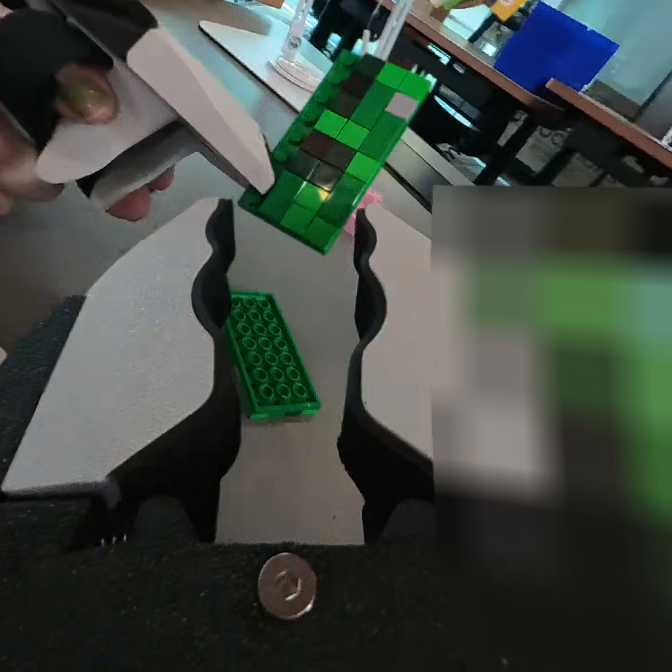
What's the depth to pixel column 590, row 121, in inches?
57.7 inches
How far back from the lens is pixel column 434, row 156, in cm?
60.0 centimetres
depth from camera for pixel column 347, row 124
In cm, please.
14.5 centimetres
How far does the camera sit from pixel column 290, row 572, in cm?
5.7 centimetres
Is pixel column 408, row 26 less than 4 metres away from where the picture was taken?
yes
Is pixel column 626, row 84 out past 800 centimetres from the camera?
no
